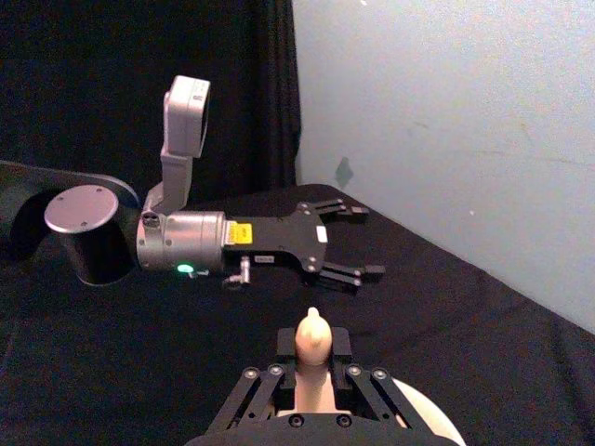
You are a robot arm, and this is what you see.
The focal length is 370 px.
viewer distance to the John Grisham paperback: John Grisham paperback not visible.
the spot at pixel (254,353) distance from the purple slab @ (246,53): Not in the image.
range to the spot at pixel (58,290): 48.1 centimetres.
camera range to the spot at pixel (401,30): 57.6 centimetres.
